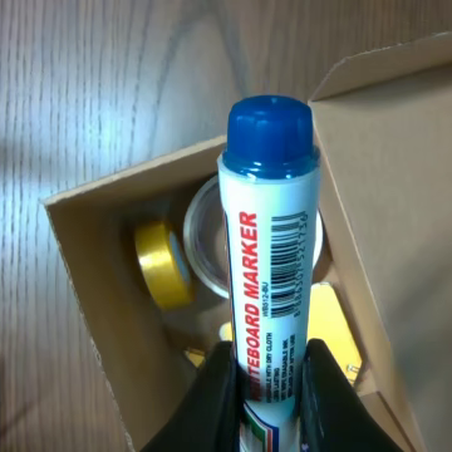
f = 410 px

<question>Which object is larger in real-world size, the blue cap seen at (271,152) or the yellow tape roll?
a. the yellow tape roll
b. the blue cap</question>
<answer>a.</answer>
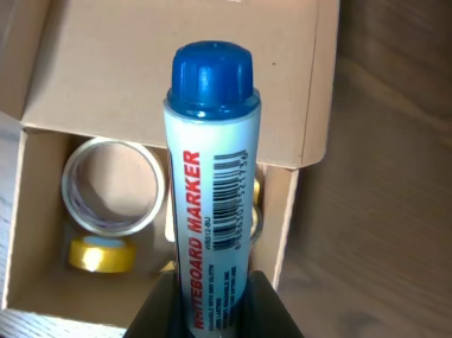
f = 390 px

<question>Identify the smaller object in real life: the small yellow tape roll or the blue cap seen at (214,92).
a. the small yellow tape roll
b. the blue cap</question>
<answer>b.</answer>
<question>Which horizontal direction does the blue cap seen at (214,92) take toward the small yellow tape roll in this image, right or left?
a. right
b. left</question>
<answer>b.</answer>
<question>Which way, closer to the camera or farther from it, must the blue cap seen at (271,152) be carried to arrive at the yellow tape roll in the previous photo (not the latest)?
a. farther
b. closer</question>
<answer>a.</answer>
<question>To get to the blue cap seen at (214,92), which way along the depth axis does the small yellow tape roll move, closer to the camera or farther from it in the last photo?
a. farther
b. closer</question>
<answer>b.</answer>
